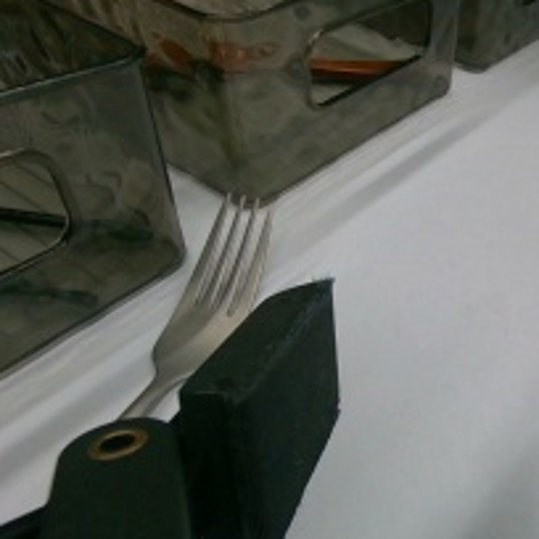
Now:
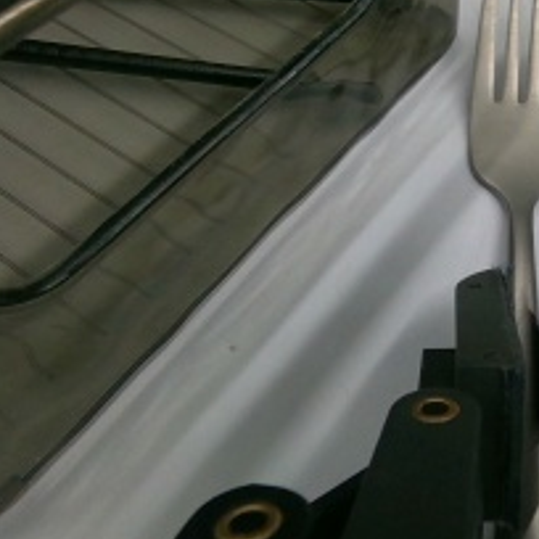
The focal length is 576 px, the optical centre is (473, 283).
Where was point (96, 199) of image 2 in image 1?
out of view
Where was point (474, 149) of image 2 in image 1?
[162, 342]
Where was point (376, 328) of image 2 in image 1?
[22, 473]
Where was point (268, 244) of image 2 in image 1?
out of view
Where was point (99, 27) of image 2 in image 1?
out of view
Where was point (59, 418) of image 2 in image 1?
out of view
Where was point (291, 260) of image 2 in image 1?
out of view
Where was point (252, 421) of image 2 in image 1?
out of view
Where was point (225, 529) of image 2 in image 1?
on the gripper
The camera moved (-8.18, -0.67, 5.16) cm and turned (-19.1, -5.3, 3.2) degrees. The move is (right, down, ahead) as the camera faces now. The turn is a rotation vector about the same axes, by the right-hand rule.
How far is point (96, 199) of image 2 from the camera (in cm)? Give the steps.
Same point in image 1: out of view, so can't triangulate
Estimated depth ≈ 12.6 cm
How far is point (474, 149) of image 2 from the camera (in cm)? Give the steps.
Same point in image 1: (162, 342)
Lens distortion: small
Corrected for the turn = (162, 342) rotated by (19.1, 5.3, -3.2) degrees = (222, 165)
Shift in x = 222 - 474 = -252 px
Pixels from centre = 222 - 473 = -251 px
Depth = (focal length * move right - pixels from centre * move ahead) / shift = (576 * (-8.18) - (-251) * 5.16) / (-252) = (-4711.68 - (-1295.16)) / (-252) = -3416.52 / (-252) = 13.6 cm
